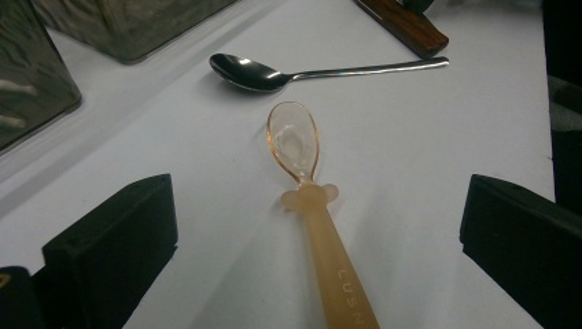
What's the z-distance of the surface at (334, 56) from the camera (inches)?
9.0
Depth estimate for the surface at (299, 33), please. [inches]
9.6
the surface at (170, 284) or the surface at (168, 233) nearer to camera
surface at (168, 233)
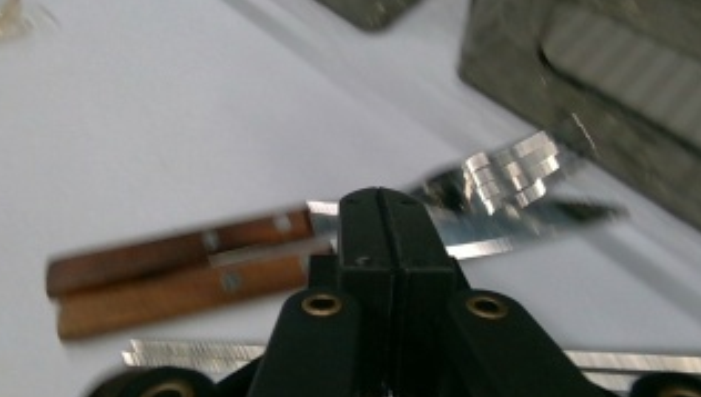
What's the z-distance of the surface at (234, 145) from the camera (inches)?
7.9
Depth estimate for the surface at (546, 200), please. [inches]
7.3
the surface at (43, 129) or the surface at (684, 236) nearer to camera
surface at (684, 236)
